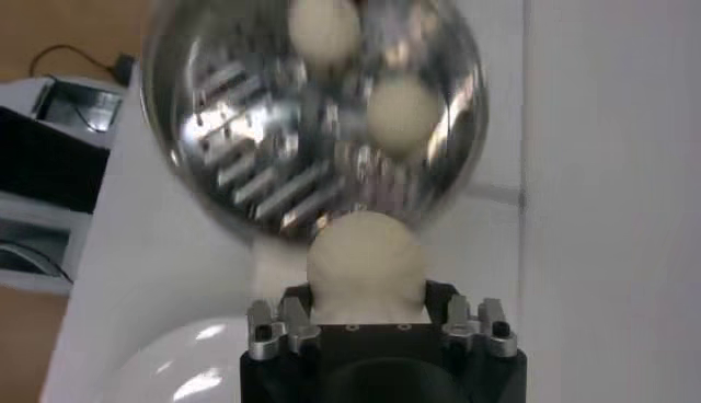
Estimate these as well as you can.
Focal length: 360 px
Point <145, 112> is at a depth of 26.8 centimetres.
Comparing point <409, 348> and point <434, 140>, the smaller distance from the camera belongs to point <409, 348>.
The segment joining point <552, 39> and point <223, 137> has a length of 51.4 centimetres.
Of point <108, 33> and point <223, 137>, the shallower in depth is point <223, 137>.
